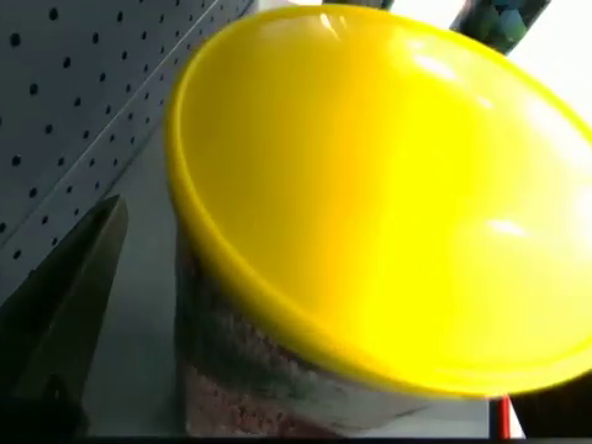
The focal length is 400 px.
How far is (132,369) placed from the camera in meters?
0.213

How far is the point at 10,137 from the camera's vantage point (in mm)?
171

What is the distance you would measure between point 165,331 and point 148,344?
1.2 centimetres

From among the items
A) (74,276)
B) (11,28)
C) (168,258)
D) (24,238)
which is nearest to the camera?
(74,276)

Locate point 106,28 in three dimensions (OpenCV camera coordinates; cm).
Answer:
(-10.6, -10.9, 21.9)

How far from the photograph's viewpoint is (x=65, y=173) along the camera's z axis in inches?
8.67

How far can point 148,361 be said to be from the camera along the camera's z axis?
0.217m

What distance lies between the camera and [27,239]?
20.7cm

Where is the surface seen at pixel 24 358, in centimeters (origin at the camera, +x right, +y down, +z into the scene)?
(-4.7, 2.4, 6.5)

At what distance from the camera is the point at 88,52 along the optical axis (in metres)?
0.207

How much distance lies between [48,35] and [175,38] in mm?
148

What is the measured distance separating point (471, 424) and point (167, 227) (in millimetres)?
220

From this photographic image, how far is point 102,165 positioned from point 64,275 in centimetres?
20.0

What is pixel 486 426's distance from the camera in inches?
9.28

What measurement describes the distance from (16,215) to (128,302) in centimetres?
7.9

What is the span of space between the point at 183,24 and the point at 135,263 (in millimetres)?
198

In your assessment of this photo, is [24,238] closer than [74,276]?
No

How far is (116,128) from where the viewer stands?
0.855ft

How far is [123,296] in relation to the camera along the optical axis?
0.236m

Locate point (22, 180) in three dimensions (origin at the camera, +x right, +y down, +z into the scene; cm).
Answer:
(-13.5, -2.0, 18.7)

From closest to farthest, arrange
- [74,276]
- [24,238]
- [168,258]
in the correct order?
[74,276]
[24,238]
[168,258]

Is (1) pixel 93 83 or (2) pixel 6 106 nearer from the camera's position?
(2) pixel 6 106

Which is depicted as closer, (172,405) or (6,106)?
(6,106)
